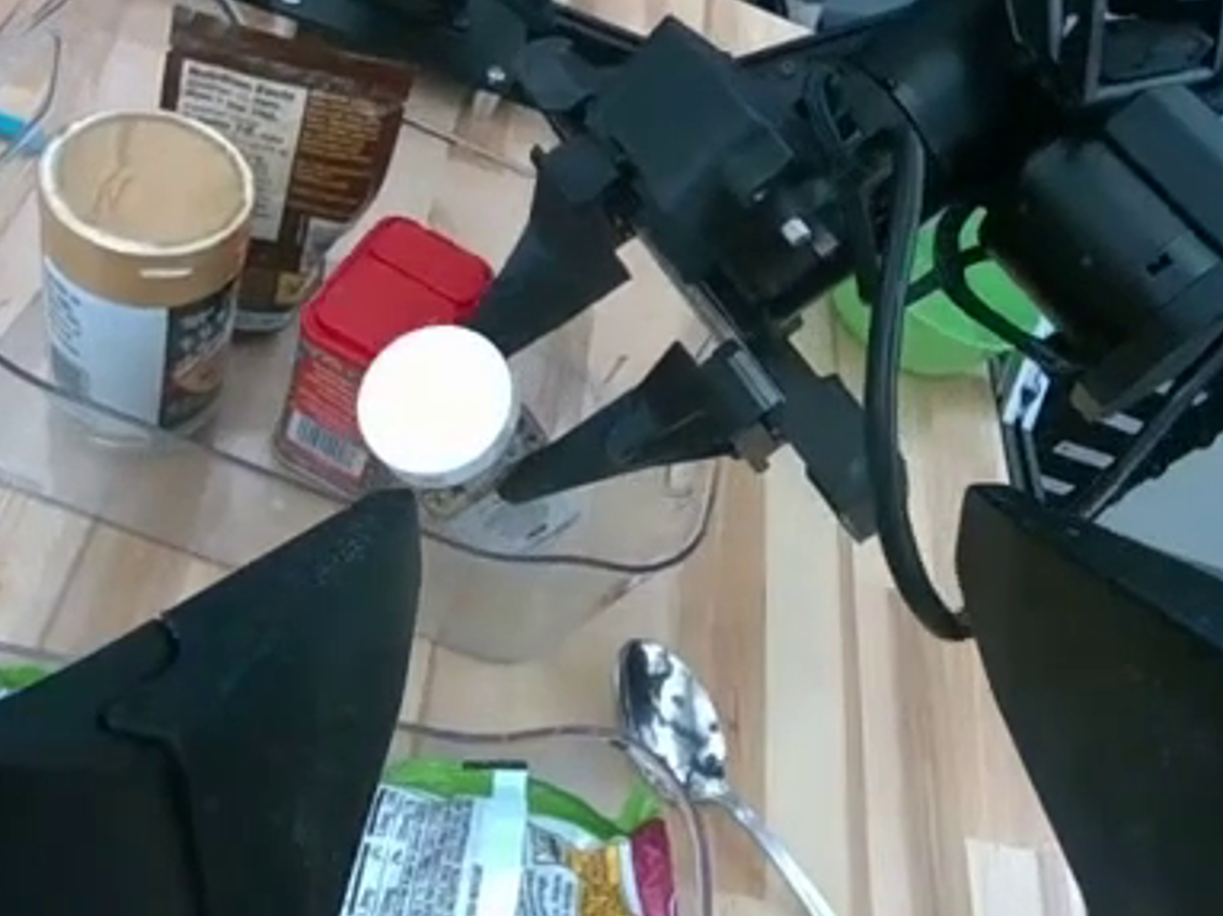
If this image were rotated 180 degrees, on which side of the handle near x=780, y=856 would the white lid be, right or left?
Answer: right
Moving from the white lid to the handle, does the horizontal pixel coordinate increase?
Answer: yes
